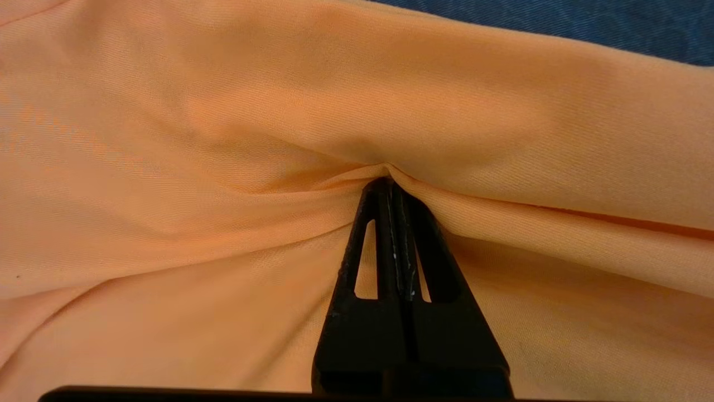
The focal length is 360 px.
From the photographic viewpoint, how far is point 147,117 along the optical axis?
139mm

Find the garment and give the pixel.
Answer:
(223, 167)

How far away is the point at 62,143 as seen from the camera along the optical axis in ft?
0.486

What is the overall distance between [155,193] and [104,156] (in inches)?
1.13

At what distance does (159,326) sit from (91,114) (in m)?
0.092

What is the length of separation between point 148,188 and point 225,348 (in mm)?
70

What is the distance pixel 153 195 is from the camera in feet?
0.456

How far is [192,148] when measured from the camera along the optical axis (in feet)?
0.443

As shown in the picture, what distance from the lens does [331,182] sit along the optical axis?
0.126 m

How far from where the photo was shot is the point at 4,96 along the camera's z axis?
153 mm

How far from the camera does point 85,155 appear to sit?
0.476ft

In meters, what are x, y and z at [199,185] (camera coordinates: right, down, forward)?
(-0.060, -0.006, 0.135)

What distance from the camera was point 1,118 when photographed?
153 mm

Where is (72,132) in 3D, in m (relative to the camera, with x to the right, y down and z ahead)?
(-0.119, -0.029, 0.147)
